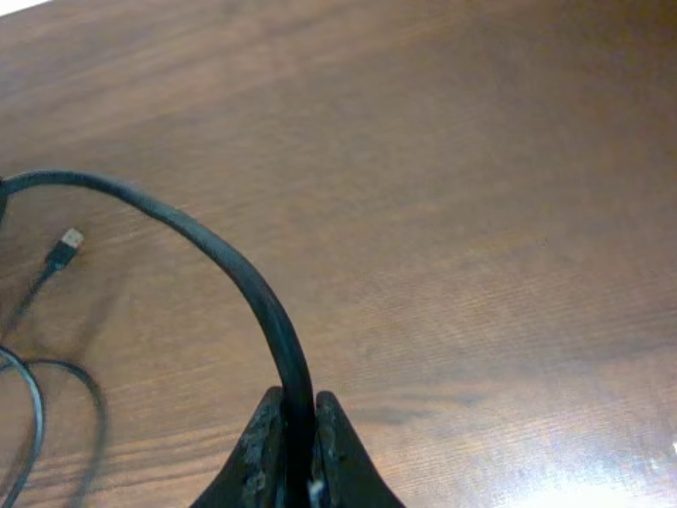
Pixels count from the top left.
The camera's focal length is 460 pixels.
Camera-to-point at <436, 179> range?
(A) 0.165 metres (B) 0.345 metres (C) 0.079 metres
B
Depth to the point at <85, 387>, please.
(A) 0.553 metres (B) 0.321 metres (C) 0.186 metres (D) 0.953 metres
B
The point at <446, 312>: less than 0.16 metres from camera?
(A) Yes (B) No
B
